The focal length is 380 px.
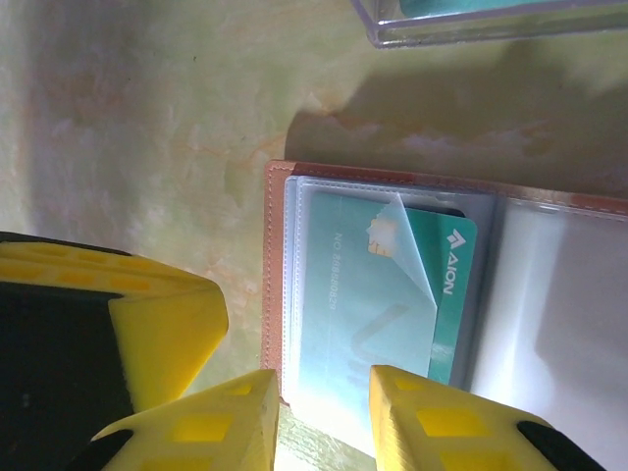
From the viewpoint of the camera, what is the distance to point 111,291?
8.9cm

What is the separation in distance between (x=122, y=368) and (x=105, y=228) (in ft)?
0.572

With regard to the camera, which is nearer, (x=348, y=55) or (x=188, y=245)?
(x=348, y=55)

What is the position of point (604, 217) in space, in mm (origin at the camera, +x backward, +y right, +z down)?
(-86, 66, -4)

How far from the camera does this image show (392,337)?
121mm

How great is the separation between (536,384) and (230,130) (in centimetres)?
14.1

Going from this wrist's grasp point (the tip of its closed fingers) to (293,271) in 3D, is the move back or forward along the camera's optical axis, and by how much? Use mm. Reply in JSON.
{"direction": "forward", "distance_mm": 50}

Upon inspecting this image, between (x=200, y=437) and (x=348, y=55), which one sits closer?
(x=200, y=437)

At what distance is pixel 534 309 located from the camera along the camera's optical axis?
9.8 centimetres

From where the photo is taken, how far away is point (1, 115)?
0.945 feet

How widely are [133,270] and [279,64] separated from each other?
3.53 inches

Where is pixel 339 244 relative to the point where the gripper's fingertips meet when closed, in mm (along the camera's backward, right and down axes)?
(-34, 6, -34)

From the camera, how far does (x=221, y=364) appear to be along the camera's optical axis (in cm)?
19.6

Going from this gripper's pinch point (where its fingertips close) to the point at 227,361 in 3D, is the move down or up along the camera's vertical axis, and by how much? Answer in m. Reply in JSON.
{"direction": "down", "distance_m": 0.027}

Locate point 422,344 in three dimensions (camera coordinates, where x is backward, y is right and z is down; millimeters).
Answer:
(-115, 32, 33)

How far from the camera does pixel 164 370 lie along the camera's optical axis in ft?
0.310

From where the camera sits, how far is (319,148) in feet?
0.457

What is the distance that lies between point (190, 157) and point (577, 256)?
0.512ft

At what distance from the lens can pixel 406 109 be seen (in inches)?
4.69

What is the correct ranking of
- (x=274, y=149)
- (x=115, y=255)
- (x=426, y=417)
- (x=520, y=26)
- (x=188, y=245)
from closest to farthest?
(x=426, y=417) < (x=520, y=26) < (x=115, y=255) < (x=274, y=149) < (x=188, y=245)

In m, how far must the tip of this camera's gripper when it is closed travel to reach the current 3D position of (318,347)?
0.048

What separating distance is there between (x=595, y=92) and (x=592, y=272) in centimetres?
4.4

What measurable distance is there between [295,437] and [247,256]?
0.087 m

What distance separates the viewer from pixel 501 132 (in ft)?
0.347

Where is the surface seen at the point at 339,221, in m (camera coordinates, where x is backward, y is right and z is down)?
(-0.125, 0.007, -0.005)

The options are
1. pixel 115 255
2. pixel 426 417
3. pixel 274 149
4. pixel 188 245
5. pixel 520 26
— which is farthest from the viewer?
pixel 188 245

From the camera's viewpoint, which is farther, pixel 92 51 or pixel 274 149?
pixel 92 51
